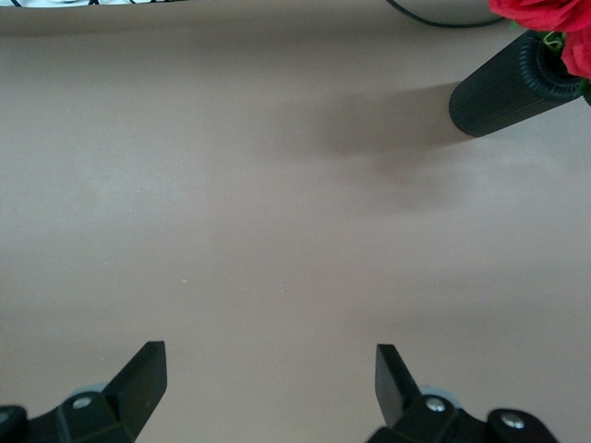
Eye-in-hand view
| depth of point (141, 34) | 564 mm. |
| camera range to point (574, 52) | 292 mm. |
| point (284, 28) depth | 565 mm. |
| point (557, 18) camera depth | 270 mm. |
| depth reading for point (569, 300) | 586 mm. |
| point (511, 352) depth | 588 mm. |
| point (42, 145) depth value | 570 mm. |
